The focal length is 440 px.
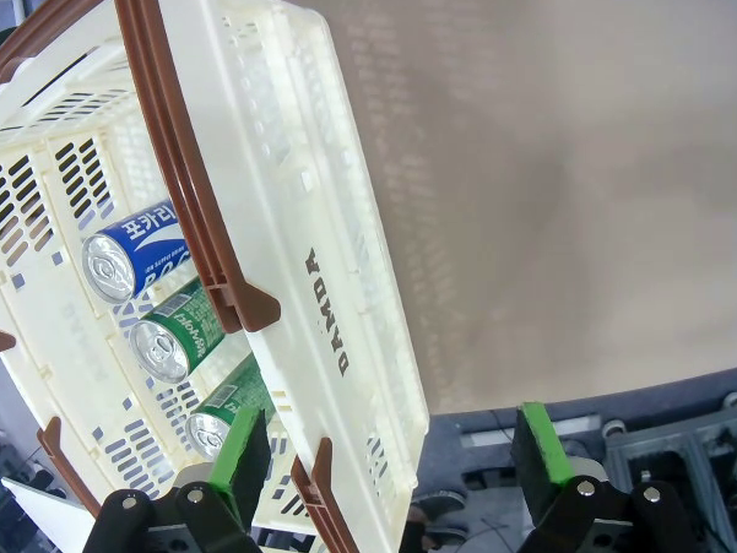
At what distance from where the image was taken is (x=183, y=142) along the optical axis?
5.22 inches

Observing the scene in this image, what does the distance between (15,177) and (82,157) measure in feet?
0.260

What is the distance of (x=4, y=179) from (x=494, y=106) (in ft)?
1.224

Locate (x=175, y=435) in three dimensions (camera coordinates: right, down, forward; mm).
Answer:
(-195, 162, 404)

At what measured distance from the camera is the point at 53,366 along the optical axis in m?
0.284

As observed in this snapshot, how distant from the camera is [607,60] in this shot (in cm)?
25.3

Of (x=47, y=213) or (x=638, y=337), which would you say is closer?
(x=47, y=213)

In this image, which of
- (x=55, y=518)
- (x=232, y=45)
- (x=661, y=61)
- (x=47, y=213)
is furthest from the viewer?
(x=55, y=518)

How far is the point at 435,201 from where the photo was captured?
0.326m

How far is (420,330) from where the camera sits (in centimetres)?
37.3

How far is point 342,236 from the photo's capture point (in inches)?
10.45

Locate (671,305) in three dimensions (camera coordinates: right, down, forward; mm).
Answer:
(251, 22, 309)

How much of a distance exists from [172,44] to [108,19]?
0.050m

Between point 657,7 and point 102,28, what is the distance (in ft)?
1.110

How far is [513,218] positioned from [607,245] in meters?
0.078

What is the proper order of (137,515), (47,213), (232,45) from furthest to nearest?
1. (47,213)
2. (232,45)
3. (137,515)

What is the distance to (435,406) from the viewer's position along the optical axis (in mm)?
402

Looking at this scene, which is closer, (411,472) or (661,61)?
(661,61)

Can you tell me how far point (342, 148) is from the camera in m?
0.294

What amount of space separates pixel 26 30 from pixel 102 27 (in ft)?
0.117

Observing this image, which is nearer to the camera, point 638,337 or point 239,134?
point 239,134

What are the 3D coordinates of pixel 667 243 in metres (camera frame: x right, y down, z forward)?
(0.233, -0.027, 0.291)

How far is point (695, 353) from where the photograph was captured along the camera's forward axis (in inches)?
12.51
